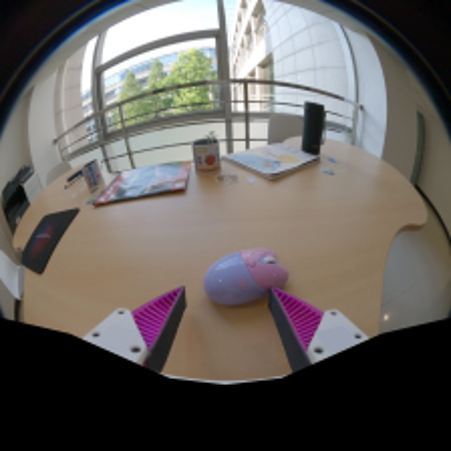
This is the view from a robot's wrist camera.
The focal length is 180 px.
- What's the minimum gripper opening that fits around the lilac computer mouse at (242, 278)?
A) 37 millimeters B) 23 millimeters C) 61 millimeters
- C
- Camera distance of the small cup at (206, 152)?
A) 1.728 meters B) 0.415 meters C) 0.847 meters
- B
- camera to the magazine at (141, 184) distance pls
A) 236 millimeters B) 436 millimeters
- B
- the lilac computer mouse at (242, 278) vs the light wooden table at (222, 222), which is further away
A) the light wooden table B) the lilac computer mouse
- A
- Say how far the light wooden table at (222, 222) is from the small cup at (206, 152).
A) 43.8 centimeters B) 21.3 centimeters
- B
